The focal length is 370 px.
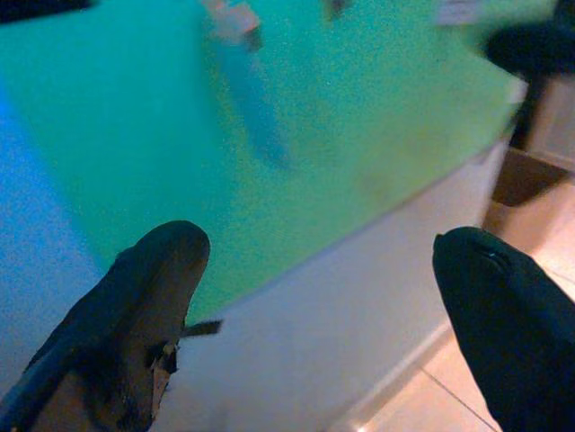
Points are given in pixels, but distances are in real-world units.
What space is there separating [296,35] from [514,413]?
0.231m

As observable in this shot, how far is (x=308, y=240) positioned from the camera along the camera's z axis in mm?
357

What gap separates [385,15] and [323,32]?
6.7 cm

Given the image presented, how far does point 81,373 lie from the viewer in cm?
5.5

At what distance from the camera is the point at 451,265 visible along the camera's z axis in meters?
0.089

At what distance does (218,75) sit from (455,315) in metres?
0.185

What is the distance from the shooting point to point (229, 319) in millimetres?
340

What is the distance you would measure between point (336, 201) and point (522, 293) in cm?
29.0

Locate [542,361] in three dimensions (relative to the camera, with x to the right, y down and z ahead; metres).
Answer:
(0.042, 0.024, 0.061)

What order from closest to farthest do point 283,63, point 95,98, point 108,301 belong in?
point 108,301, point 95,98, point 283,63

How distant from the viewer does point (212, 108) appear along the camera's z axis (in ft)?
0.730

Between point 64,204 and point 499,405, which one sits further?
point 64,204

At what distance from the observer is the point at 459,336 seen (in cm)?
8.5

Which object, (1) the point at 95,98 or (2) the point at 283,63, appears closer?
(1) the point at 95,98

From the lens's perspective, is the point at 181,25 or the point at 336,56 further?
the point at 336,56

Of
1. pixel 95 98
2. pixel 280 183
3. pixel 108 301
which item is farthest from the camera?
pixel 280 183

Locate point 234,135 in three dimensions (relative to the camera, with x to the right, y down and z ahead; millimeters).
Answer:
(-38, -53, 243)

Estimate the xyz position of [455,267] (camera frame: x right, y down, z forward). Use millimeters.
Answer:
(39, 12, 87)

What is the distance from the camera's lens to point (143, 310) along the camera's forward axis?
2.56 inches

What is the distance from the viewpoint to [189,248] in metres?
0.088

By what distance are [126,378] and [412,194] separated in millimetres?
438

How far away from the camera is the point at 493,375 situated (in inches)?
2.88
